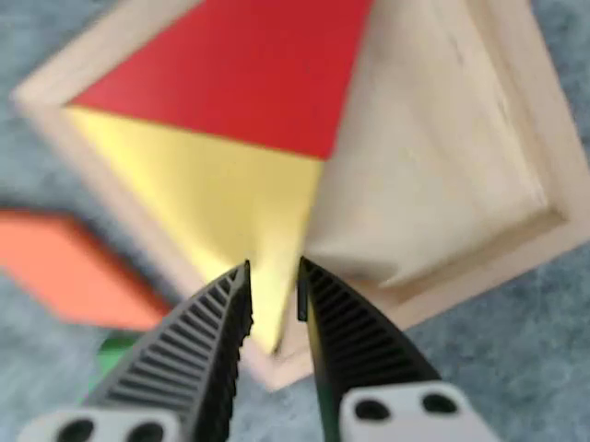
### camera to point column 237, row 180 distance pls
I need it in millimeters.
119

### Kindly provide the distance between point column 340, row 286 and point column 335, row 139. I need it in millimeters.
40

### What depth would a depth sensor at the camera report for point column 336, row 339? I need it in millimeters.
94

